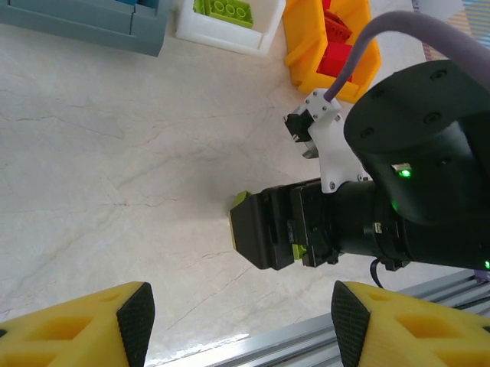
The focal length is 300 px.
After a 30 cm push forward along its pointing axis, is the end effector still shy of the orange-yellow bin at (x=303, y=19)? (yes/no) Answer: yes
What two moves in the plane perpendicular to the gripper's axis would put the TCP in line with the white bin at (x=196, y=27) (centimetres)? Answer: left by 4.9 cm, up by 8.4 cm
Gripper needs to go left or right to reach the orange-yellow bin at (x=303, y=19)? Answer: right
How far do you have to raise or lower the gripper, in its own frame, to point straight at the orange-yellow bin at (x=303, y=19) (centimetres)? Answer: up by 9.7 cm
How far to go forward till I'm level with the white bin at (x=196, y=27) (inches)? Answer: 11.9 in
